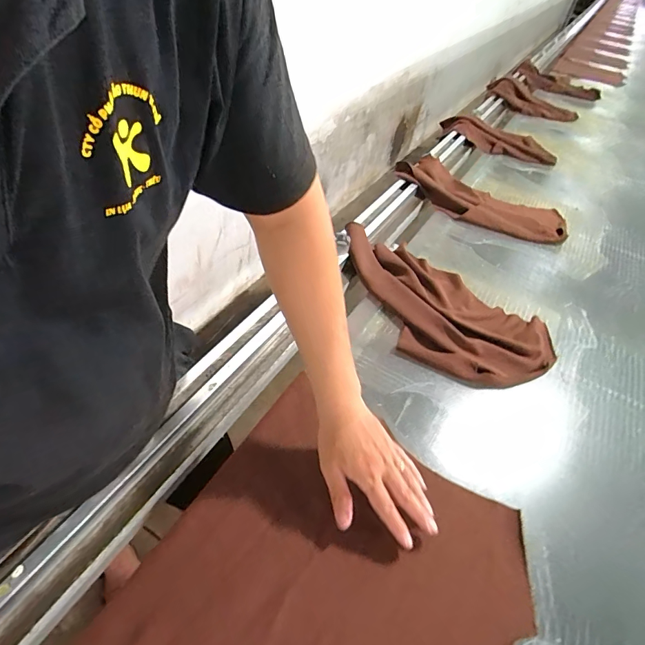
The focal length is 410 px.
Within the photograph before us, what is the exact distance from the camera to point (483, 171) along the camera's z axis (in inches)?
50.35

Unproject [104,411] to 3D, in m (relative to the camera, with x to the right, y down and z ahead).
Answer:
(-0.172, 0.070, 0.322)

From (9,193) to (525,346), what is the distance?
715 millimetres

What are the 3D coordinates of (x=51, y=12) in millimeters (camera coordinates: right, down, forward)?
(-102, -117, 154)

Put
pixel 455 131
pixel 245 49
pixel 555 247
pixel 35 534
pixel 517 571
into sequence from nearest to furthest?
pixel 245 49 → pixel 35 534 → pixel 517 571 → pixel 555 247 → pixel 455 131

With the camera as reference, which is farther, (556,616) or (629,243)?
(629,243)

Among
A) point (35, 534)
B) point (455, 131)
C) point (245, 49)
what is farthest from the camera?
point (455, 131)

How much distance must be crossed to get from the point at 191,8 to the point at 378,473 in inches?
17.52

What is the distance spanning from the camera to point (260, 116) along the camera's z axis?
31.9cm

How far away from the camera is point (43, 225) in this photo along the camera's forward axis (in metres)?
0.210

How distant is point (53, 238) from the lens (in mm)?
219

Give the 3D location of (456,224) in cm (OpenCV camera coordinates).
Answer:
(32.8, -23.8, 100.0)

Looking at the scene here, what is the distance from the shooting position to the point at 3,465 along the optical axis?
0.276 metres

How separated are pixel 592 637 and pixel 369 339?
456 mm

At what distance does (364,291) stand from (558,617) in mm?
537

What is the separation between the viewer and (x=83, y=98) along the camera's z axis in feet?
0.648

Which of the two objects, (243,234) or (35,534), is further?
(243,234)

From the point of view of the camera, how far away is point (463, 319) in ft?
2.399

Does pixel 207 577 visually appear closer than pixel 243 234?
Yes

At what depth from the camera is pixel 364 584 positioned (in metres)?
0.470

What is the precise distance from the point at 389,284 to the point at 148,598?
1.921 feet

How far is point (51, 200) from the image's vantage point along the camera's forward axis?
0.677 ft

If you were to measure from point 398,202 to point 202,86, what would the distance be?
87.9 cm
